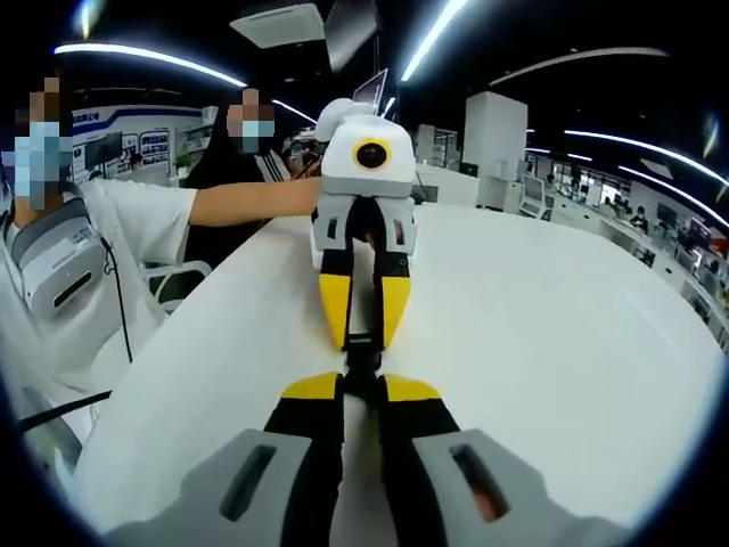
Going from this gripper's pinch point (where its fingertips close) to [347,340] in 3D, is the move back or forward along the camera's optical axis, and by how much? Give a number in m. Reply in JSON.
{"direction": "forward", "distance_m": 0.021}

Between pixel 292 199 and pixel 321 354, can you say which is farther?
pixel 292 199

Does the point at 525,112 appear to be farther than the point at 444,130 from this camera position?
No

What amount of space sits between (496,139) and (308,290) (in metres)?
5.09

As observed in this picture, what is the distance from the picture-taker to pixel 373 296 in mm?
199

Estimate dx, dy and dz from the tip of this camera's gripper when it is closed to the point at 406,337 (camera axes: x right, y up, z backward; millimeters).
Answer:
(18, 10, -29)

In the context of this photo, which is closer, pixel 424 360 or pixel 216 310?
pixel 424 360

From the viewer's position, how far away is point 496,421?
0.310 ft

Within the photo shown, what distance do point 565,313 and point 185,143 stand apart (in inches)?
233.31

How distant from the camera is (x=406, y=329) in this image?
16.4cm

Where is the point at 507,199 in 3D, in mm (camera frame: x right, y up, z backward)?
(2281, 1131, -3180)

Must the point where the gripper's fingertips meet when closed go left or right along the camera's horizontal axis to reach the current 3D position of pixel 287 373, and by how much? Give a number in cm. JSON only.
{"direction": "left", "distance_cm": 5.5}

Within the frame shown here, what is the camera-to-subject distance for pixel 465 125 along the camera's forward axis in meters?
4.37

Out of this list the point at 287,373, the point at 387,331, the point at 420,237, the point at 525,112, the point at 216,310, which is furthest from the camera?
the point at 525,112

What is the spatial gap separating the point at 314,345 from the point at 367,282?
9.0 cm

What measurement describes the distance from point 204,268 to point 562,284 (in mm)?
784

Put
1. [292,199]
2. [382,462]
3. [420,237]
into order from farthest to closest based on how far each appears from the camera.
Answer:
[420,237] > [292,199] > [382,462]

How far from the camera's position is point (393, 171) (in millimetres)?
150

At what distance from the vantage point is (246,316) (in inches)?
6.60

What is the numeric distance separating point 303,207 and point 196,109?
5.93 meters

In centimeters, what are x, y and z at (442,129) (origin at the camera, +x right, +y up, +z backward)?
(178.7, 321.2, -451.5)

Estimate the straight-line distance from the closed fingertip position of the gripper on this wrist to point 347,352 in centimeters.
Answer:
2.5

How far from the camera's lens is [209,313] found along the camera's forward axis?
165mm

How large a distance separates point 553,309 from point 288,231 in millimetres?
354

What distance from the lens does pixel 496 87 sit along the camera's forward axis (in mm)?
3088

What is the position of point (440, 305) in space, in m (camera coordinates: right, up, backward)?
(0.064, -0.029, -0.190)

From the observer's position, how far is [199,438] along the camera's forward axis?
0.08 metres
